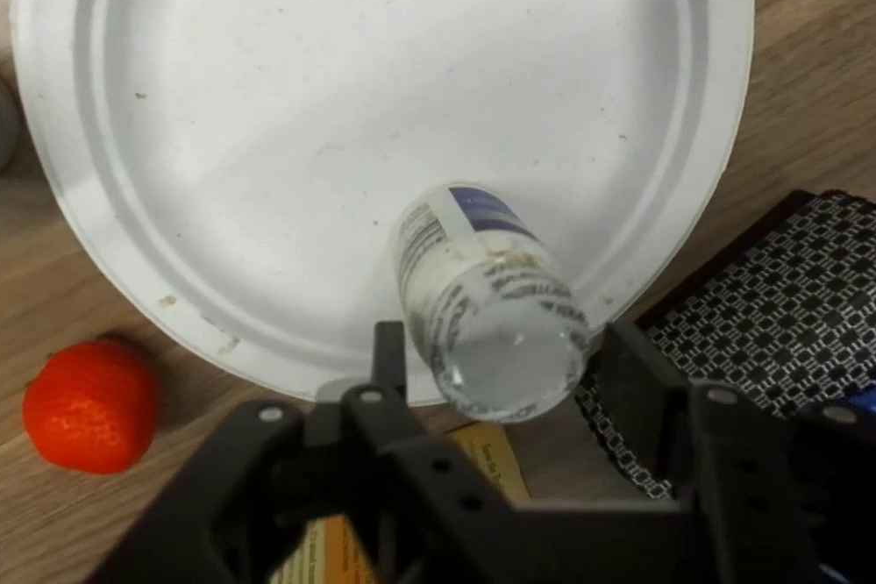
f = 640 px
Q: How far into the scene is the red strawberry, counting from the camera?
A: Around 8.1 inches
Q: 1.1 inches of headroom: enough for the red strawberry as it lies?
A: No
